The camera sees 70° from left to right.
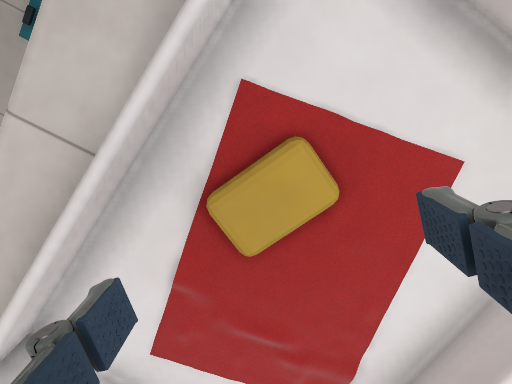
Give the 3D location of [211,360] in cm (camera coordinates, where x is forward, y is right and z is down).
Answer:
(36.3, -4.4, 16.7)

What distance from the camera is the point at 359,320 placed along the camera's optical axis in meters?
0.348

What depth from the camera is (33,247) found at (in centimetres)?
34.8

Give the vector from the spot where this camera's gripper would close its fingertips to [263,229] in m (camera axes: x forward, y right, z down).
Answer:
(0.128, 0.000, -0.001)

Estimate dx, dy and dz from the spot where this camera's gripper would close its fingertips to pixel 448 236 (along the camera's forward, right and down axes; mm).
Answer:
(-32, 65, -14)

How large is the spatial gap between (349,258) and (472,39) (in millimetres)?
202

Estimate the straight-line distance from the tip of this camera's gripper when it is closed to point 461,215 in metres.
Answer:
0.080

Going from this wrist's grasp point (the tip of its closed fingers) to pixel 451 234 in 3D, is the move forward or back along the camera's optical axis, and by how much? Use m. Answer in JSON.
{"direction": "back", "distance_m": 0.033}

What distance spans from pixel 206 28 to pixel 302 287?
233 mm

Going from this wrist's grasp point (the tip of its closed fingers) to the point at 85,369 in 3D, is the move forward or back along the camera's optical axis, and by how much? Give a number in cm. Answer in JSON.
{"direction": "back", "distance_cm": 3.5}

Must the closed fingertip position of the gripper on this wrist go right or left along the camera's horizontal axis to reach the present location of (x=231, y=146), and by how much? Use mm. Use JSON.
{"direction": "left", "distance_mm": 26}

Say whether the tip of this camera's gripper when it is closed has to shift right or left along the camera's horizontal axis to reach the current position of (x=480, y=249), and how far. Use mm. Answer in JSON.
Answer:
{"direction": "right", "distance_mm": 65}

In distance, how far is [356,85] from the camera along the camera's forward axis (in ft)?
0.961

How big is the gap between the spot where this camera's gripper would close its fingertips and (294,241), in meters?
0.164

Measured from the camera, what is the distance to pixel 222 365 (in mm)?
364

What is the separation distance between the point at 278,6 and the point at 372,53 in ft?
0.267

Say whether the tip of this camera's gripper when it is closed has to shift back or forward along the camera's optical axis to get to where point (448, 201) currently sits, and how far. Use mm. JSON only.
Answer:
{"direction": "back", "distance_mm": 30}

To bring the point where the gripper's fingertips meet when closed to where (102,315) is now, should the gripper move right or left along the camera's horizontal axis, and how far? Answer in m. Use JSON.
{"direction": "left", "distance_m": 0.069}

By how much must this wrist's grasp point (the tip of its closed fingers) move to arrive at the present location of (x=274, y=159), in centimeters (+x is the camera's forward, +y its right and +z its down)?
(11.5, 0.8, -5.6)

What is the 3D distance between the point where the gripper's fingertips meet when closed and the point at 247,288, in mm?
184
